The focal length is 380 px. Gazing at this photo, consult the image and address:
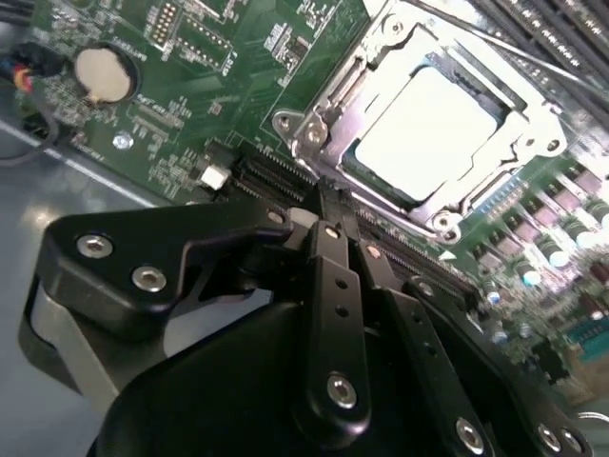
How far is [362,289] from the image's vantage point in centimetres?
10.8

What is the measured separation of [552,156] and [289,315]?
135mm

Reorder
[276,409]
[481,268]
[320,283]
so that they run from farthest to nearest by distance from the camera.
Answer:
[481,268], [320,283], [276,409]

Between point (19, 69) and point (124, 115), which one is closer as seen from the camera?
point (19, 69)

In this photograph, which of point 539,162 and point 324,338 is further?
point 539,162

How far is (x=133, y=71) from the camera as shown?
0.14 meters

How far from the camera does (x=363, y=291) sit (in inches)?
4.23

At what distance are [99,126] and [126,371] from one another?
127 mm

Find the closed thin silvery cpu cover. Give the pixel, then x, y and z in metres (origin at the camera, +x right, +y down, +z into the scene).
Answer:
(334, 109), at (0.012, -0.045, 0.143)

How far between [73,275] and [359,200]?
124mm

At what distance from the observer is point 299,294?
0.10 m

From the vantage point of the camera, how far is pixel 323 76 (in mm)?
142

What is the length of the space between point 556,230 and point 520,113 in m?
0.07

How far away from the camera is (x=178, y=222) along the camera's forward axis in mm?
89

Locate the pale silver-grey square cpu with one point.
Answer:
[434, 129]

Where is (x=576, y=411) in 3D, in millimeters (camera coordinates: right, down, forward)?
(145, 98, 198)

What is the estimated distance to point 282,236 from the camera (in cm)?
10.7

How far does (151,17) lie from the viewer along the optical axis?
13.3cm

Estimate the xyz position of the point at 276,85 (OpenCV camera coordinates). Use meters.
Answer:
(-0.010, -0.054, 0.144)
